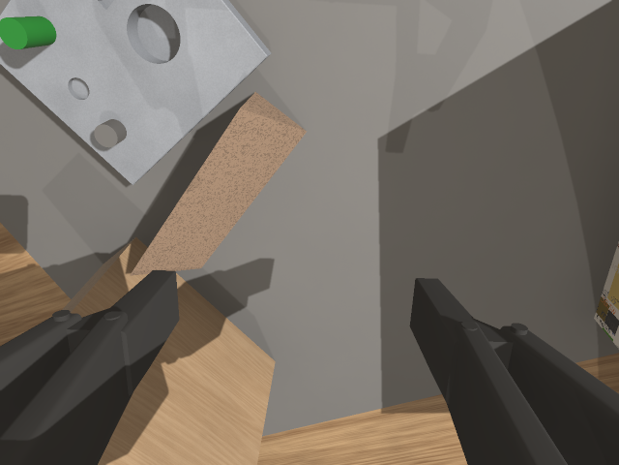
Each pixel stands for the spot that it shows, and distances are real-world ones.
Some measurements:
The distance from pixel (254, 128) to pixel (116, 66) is 3.1 in.
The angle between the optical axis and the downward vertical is 30 deg.
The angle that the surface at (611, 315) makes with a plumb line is 0 deg.
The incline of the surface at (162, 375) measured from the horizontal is 90 deg.
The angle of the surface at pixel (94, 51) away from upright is 90 deg.
